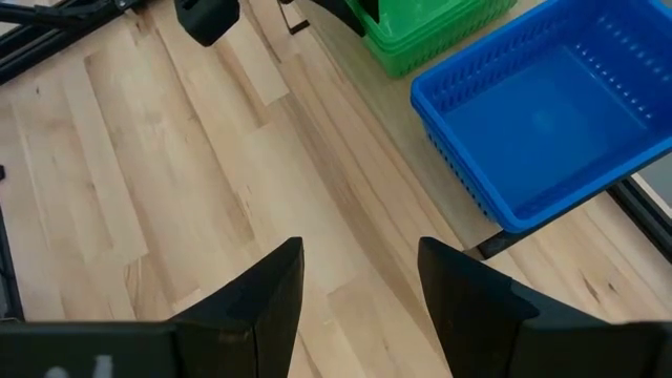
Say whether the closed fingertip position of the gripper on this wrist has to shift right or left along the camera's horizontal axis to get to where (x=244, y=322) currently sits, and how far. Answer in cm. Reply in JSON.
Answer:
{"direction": "left", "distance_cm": 2.5}

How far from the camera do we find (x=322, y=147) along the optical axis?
0.459 meters

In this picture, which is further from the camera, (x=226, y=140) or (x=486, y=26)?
(x=226, y=140)

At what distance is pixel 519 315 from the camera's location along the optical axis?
0.060 metres

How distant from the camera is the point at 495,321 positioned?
6.6 centimetres

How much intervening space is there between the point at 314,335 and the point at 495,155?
0.921 ft

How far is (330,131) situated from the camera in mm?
463

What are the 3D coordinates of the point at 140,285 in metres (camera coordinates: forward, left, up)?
(0.449, 0.256, -0.123)

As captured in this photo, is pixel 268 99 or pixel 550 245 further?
pixel 268 99

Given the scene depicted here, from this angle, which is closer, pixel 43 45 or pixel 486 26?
pixel 486 26

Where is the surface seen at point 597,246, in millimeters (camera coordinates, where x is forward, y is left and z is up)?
(375, -294, -60)

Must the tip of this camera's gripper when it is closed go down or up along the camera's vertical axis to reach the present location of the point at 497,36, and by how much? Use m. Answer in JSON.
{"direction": "up", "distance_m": 0.119}

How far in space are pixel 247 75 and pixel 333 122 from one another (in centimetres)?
15.8

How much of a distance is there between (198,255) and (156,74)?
30.5 centimetres

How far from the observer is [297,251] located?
0.305ft

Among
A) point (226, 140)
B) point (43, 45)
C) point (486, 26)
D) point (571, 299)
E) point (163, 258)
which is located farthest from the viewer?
point (43, 45)

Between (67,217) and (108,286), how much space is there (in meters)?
0.129

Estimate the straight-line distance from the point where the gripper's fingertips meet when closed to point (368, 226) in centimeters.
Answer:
31.5

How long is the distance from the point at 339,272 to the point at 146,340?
1.270ft

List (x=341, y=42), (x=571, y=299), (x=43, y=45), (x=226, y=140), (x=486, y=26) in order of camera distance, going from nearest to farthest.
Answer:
(x=486, y=26)
(x=341, y=42)
(x=571, y=299)
(x=226, y=140)
(x=43, y=45)

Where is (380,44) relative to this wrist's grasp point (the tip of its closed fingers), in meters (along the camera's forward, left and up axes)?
(0.138, -0.024, 0.125)

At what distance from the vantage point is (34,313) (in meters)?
0.462

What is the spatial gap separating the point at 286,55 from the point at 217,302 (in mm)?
500

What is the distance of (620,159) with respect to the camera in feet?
0.691

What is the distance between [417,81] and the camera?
0.725 feet

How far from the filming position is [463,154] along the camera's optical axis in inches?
8.00

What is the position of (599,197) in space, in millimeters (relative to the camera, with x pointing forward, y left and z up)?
(388, -305, -7)
